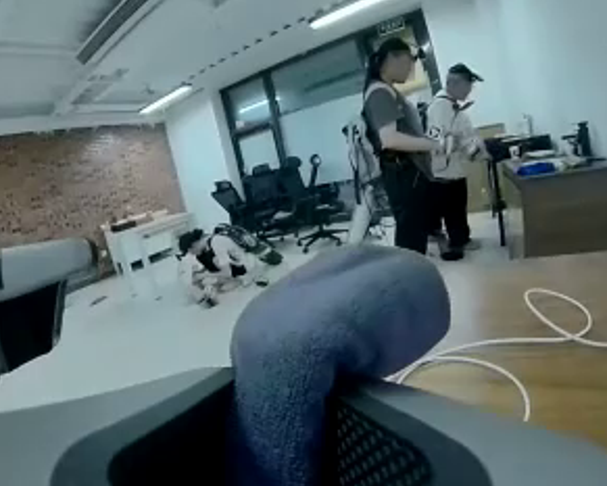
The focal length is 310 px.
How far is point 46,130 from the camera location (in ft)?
11.801

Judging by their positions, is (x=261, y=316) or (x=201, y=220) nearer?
(x=261, y=316)

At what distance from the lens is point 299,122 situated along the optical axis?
4510 mm

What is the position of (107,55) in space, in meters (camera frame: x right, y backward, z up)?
(-1.969, -2.521, 1.880)

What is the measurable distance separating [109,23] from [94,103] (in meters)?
2.370

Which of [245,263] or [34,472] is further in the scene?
[245,263]

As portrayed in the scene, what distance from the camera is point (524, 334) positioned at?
1.144 feet

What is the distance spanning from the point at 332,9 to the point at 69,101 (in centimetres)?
349.7

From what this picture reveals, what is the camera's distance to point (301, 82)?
4310 millimetres

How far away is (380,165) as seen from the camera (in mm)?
1680

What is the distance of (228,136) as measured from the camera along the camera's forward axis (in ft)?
16.492

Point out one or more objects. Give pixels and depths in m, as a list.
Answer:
- cloth [309,345]: 0.087 m

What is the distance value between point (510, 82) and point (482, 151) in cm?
136.9

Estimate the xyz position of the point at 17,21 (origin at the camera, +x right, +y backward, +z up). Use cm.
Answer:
(-250.4, -175.4, 191.6)

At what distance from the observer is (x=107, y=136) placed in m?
4.442

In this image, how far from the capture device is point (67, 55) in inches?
101.48

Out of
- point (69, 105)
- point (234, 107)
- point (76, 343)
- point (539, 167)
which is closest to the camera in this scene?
point (539, 167)

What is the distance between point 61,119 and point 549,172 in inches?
218.82
